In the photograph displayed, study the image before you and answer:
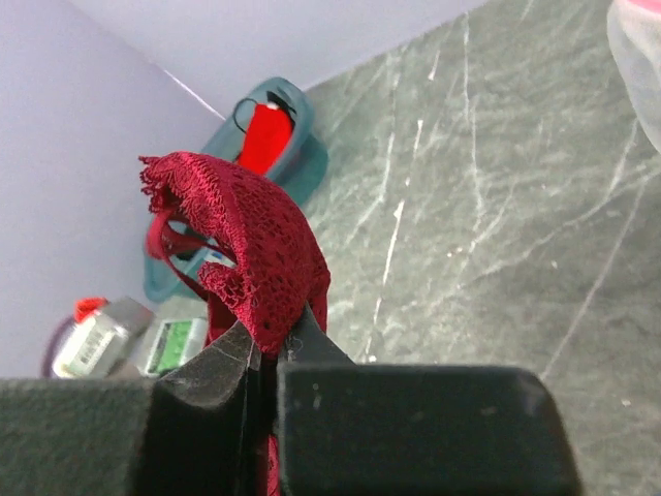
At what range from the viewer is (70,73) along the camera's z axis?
74.2 cm

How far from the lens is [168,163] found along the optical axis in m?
0.131

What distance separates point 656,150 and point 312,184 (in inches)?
14.98

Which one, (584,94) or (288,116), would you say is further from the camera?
(288,116)

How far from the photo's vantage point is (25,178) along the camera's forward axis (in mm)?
679

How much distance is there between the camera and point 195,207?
12.1 centimetres

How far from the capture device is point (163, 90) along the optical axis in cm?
86.9

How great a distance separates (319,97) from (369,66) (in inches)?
4.03

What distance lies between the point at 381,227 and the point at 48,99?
2.008 feet

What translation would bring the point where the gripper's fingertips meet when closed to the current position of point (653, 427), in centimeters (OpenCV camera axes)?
(20.5, 8.7, 12.5)

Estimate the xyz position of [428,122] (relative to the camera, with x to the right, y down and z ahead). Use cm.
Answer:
(11.3, -14.6, 52.9)

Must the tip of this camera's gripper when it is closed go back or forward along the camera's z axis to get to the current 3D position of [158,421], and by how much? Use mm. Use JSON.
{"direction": "back", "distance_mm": 115}

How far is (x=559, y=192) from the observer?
381mm

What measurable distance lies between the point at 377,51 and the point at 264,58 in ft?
0.672

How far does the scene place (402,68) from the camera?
615 mm

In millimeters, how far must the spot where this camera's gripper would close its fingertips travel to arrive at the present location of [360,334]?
316

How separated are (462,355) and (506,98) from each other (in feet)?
0.874

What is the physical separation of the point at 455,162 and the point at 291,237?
38.7 cm

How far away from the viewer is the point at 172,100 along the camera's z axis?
0.882 metres

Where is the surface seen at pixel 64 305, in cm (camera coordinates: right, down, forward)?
(-43.8, 9.4, 70.6)

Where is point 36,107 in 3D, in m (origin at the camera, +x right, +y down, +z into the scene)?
(-0.484, -0.230, 0.700)

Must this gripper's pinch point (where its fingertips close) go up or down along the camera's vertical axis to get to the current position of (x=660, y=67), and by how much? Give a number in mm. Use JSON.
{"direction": "up", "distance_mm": 120}

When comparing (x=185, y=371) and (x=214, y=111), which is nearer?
(x=185, y=371)

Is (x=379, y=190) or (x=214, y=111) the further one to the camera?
(x=214, y=111)

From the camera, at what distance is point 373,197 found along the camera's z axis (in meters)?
0.533

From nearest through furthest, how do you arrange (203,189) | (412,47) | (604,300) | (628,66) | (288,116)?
(203,189)
(628,66)
(604,300)
(412,47)
(288,116)

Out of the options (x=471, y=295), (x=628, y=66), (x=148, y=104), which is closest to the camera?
(x=628, y=66)
